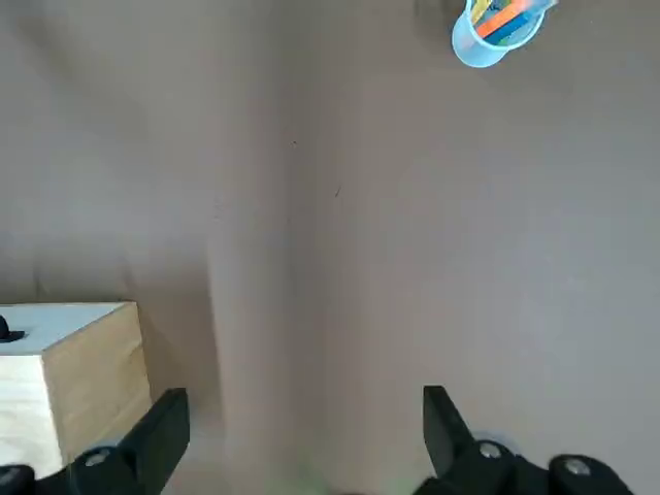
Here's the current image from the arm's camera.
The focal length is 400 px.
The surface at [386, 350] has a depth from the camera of 25.9 inches.
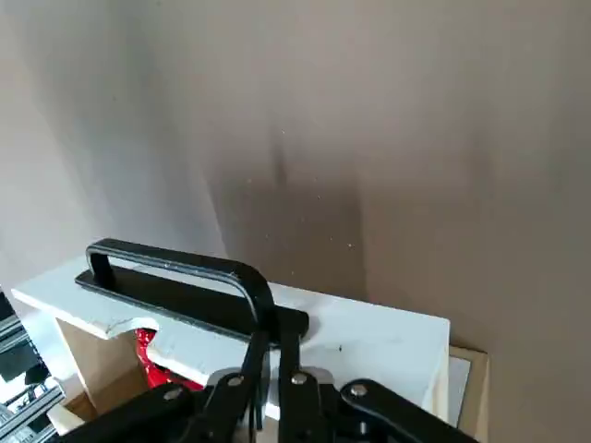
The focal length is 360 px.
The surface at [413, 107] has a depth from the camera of 9.7 inches.
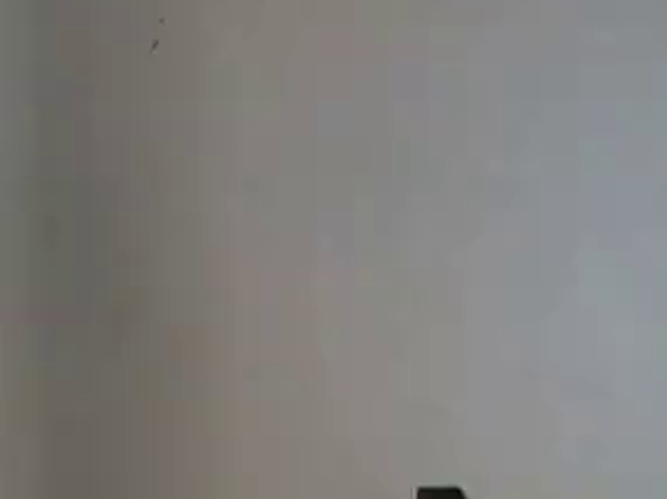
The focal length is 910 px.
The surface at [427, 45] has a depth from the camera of 23.2 inches.
